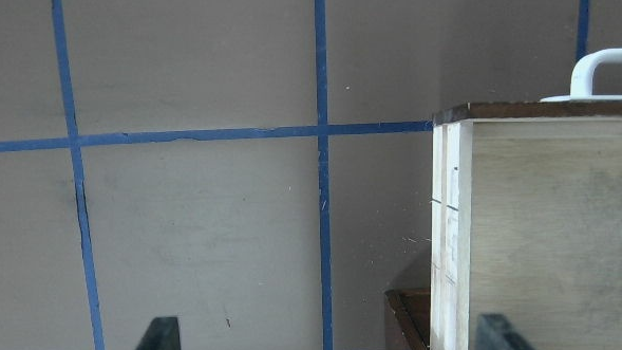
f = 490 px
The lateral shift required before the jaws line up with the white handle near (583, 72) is 17 centimeters to the right.
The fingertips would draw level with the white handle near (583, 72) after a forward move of 18 centimeters.
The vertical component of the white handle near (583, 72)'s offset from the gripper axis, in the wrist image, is 9 centimeters up.
